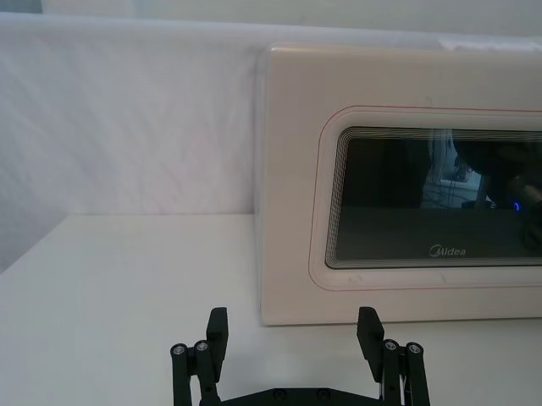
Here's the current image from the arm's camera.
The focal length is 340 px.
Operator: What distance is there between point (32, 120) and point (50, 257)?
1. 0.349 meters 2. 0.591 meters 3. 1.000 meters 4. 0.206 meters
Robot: 4.
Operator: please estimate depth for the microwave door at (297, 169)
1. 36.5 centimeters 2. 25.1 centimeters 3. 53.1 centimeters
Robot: 2.
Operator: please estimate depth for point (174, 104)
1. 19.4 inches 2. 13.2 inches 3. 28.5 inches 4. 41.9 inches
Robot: 1.
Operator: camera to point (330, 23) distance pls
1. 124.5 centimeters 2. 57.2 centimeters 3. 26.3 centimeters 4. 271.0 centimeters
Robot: 2.
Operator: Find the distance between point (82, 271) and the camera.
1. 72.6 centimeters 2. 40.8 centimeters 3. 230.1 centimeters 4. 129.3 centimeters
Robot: 2.
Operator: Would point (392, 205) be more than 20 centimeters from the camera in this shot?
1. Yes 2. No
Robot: 1.
